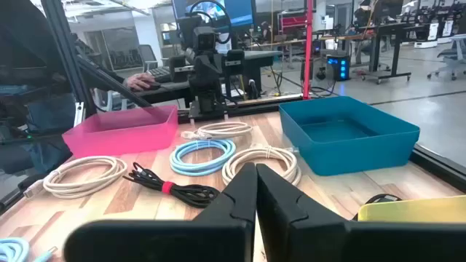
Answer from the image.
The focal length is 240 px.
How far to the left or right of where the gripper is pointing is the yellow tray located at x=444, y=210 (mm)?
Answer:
Centering the tool tip on the yellow tray located at x=444, y=210 calls for a sideways translation of 209 mm right.
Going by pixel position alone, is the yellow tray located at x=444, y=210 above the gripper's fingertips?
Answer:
No.
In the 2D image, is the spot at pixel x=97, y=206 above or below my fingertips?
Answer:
The spot at pixel x=97, y=206 appears below the fingertips in the 2D image.
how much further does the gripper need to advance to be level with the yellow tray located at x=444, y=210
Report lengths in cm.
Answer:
Along where the gripper points, the separation between its tips and the yellow tray located at x=444, y=210 is 10.4 cm.
